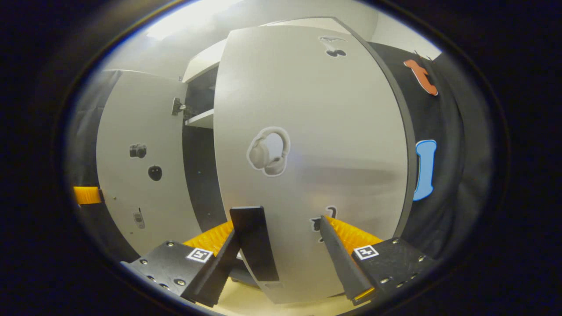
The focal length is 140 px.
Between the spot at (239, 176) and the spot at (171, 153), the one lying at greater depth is the spot at (171, 153).
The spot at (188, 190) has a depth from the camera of 33.0 centimetres.
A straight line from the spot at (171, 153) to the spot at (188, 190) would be 13.0 centimetres long.
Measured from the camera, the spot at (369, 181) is 13.1 centimetres away.
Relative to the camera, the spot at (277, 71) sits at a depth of 14.4 centimetres.
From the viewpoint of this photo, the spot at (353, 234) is 9.4 centimetres away.
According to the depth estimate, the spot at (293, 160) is 14.4 centimetres from the camera.
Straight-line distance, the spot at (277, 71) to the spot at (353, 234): 21.6 centimetres.
